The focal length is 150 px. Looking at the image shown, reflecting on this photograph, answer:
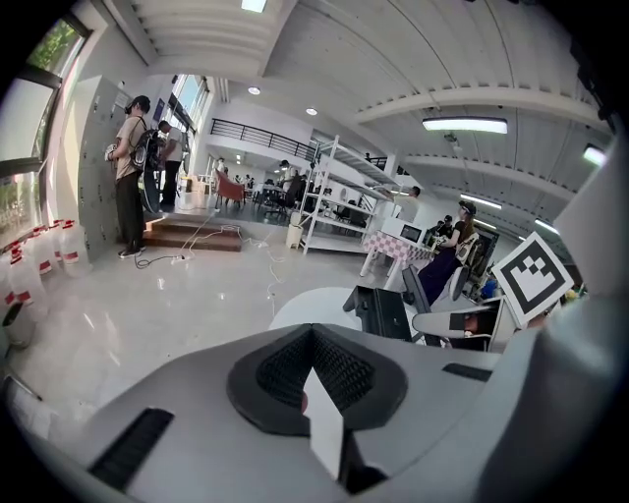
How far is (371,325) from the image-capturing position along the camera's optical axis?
261 mm

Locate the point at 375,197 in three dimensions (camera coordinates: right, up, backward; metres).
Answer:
(1.562, 1.340, -3.245)

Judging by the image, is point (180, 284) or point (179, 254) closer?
point (180, 284)

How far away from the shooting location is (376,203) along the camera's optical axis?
11.615ft

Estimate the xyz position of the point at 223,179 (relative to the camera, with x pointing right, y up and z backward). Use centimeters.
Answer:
(-189.2, 163.1, -276.0)

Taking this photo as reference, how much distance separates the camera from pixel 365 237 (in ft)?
12.333

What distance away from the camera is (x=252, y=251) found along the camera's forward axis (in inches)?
82.93

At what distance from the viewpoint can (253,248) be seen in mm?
2212

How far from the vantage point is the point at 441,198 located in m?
4.283

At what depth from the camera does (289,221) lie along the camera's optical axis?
339.7cm

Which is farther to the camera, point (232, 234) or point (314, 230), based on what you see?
point (314, 230)

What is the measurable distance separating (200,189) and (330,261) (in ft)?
18.565

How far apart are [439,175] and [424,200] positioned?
180.3 centimetres

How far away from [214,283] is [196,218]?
1.483m

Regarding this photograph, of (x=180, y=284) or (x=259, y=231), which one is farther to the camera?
(x=259, y=231)

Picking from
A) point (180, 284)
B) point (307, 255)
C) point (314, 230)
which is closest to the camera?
point (180, 284)

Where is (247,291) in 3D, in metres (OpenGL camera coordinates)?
(-0.594, -0.352, -1.309)

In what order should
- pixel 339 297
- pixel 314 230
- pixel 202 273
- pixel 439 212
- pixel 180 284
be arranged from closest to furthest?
pixel 339 297
pixel 180 284
pixel 202 273
pixel 314 230
pixel 439 212

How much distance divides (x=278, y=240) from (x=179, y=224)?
1.696 metres

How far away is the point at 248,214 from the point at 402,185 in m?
3.489

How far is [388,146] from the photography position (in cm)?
291.6

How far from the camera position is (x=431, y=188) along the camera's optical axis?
4.076 m

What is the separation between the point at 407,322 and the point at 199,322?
46.95 inches
